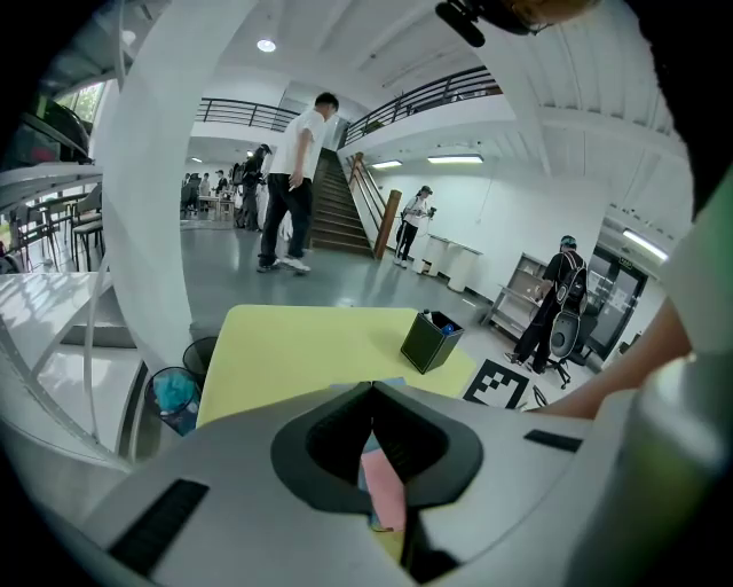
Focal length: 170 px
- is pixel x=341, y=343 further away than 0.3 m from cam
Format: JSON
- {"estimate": true}
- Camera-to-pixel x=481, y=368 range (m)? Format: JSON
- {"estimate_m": 0.16}
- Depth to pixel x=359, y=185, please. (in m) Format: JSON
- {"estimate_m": 3.62}
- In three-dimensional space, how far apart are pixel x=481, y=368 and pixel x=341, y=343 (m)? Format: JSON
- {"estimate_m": 0.30}
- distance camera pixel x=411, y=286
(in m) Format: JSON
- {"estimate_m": 2.33}
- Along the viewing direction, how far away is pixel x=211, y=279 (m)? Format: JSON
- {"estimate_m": 1.11}
